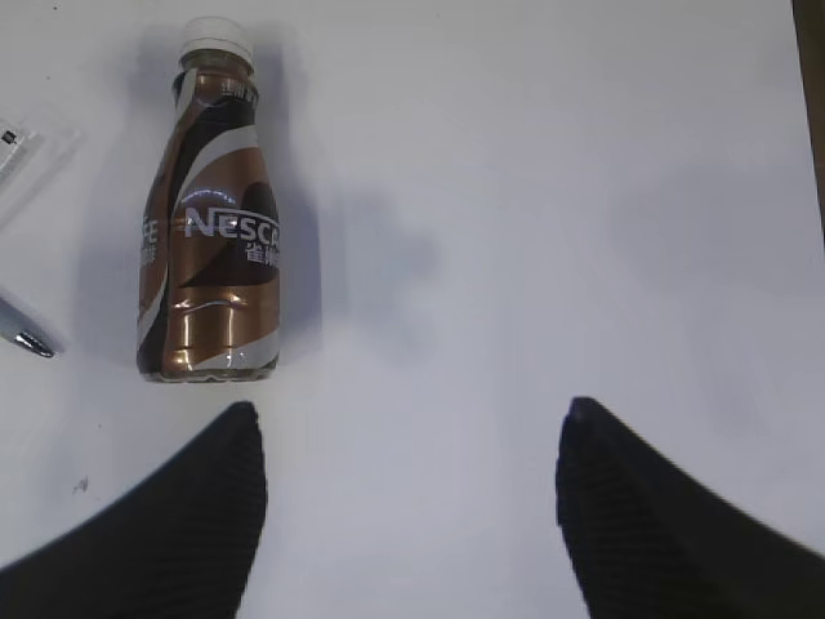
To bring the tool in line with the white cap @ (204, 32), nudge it left.
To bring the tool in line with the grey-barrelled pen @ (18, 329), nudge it left.
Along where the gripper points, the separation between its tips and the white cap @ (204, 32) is 0.211 m.
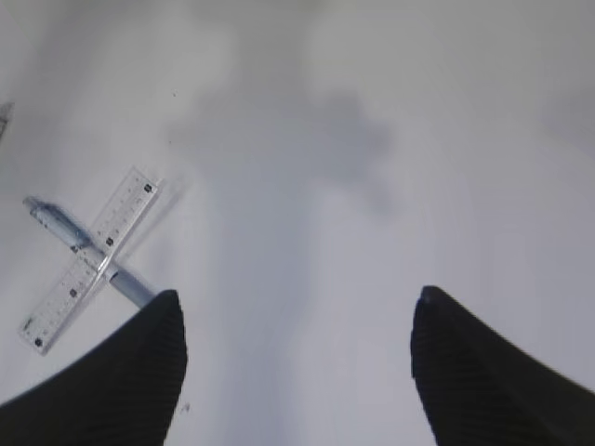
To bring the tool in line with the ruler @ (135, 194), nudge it left.
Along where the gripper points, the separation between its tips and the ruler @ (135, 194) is 0.211 m.
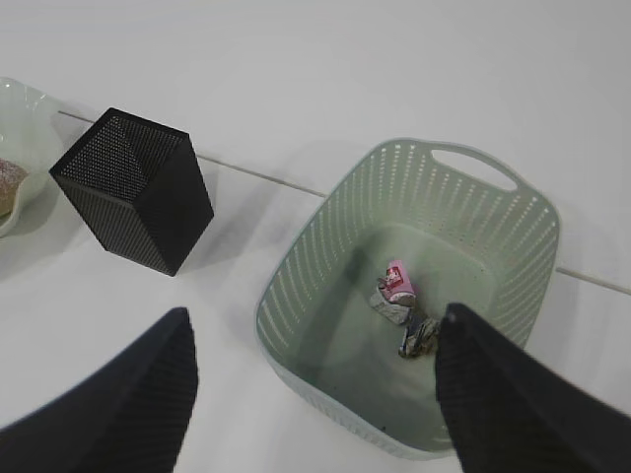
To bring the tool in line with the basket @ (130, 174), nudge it left.
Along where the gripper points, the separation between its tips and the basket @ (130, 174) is 0.311 m.
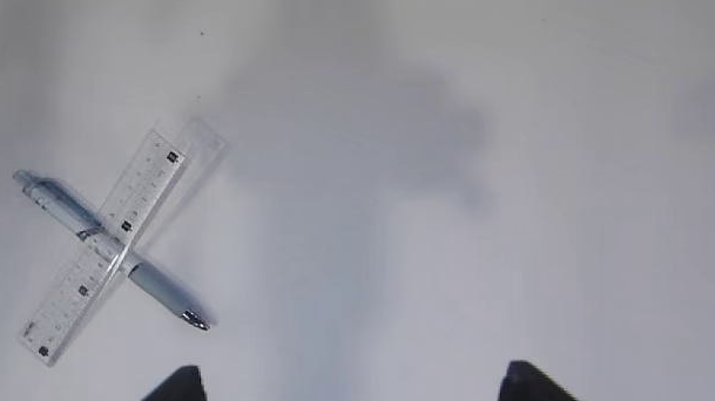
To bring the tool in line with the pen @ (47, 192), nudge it left.
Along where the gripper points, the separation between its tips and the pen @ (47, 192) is 0.236 m.
